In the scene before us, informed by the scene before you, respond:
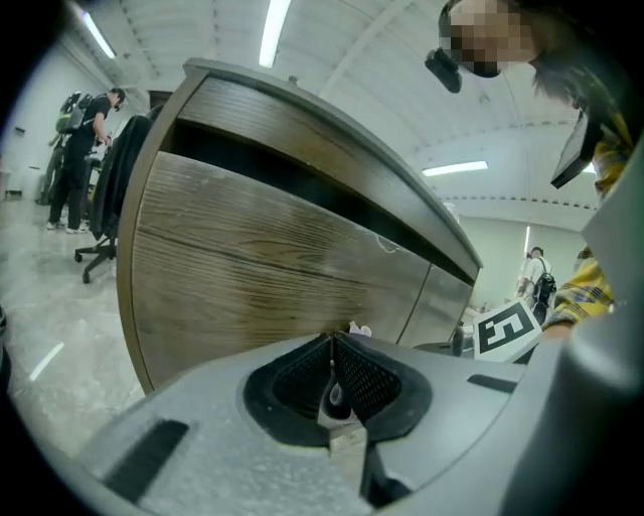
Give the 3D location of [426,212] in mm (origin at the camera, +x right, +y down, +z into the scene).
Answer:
(143, -67, 196)

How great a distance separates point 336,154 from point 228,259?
0.427ft

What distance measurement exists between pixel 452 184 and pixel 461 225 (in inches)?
42.29

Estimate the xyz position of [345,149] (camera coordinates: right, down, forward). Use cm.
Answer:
(1.7, -10.3, 12.7)

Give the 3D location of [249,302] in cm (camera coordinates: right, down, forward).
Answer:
(-6.9, 3.9, 12.1)

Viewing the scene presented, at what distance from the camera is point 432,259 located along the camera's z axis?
0.241 meters

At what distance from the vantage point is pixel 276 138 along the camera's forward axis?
10.1 cm

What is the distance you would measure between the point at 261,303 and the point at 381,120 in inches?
121.58

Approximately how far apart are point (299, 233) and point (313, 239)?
0.014 metres

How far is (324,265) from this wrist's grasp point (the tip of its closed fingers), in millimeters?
59

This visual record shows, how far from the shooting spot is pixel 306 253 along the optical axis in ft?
0.443

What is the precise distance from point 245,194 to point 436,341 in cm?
54.6

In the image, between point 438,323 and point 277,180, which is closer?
point 277,180

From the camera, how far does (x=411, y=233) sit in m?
0.195

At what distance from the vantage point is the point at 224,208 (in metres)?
0.098

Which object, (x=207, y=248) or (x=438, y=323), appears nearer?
(x=207, y=248)

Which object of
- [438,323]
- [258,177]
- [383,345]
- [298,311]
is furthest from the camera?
[438,323]

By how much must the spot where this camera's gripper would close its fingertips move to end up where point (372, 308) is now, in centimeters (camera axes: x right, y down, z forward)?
(5.2, 1.5, 8.4)

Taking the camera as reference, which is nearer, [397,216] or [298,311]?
[298,311]

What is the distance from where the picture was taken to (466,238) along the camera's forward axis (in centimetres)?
27.3

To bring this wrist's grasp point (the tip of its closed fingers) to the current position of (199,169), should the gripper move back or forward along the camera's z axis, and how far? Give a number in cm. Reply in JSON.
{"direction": "back", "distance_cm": 2.8}

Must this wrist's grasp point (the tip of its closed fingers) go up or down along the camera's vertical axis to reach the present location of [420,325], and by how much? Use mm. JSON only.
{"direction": "down", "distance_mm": 88}

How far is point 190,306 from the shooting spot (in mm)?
99

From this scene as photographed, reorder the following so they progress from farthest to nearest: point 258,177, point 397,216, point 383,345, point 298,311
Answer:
point 397,216, point 298,311, point 258,177, point 383,345

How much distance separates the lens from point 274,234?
0.390ft

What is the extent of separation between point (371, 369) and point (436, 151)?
3.337 meters

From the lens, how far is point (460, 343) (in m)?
0.121
